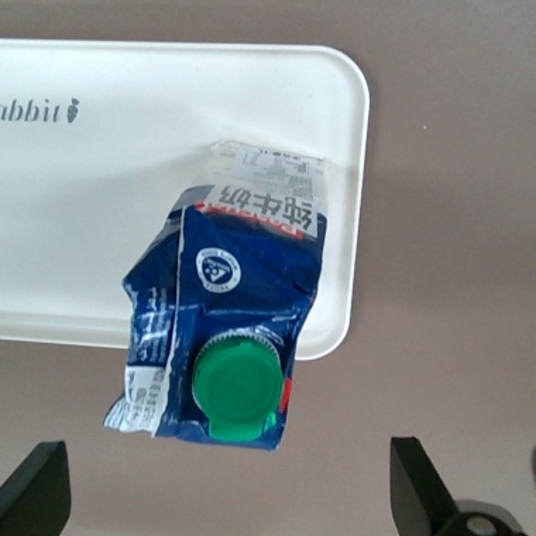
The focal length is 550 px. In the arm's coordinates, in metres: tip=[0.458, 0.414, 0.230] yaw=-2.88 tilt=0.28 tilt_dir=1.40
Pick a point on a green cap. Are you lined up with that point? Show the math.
Green cap: at (239, 380)
Going straight down, the gripper lands at: (241, 399)
Gap right in the image ≈ -0.001 m
Gap up in the image ≈ 0.008 m
Image right, in the arm's axes = (cos(yaw), sin(yaw)) = (cos(-2.88), sin(-2.88)) = (-0.966, -0.259)
Image up, in the arm's axes = (-sin(yaw), cos(yaw)) = (0.259, -0.966)
Move = gap right × image right + gap up × image up = -0.001 × (-0.966, -0.259) + 0.008 × (0.259, -0.966) = (0.003, -0.007) m
Target = tip + move = (0.458, 0.414) + (0.003, -0.007) = (0.461, 0.407) m
Length of the move = √(0.003² + (-0.007)²) = 0.008 m
Lined up (within 0.02 m)? 0.008 < 0.02, so yes
